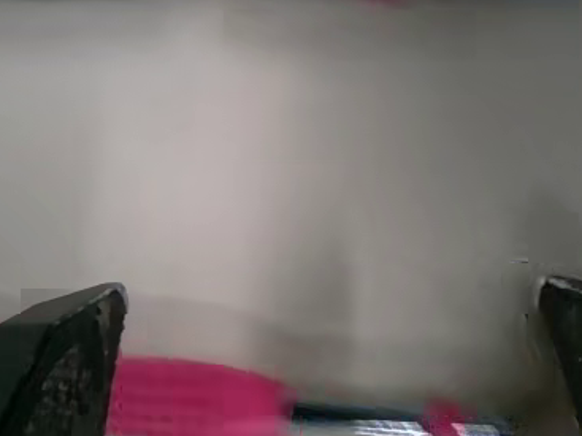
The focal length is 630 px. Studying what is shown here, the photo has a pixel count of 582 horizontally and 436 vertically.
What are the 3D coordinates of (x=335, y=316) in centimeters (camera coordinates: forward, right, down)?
(15.2, 1.1, 2.4)

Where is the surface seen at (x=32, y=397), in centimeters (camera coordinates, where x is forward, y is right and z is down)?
(6.4, -2.7, 1.9)

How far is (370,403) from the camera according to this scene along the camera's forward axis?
148 millimetres

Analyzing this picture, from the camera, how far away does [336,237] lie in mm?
156

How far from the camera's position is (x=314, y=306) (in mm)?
154

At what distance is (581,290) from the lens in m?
0.09

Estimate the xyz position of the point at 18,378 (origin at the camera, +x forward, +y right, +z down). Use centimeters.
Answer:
(6.4, -2.9, 1.7)

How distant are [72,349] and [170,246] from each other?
0.09m

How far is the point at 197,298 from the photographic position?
0.16 m

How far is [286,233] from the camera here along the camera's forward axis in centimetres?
15.8

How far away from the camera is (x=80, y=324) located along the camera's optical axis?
81mm

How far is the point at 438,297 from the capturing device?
149 millimetres

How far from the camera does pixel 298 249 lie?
0.514 ft

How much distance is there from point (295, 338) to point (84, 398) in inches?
3.05
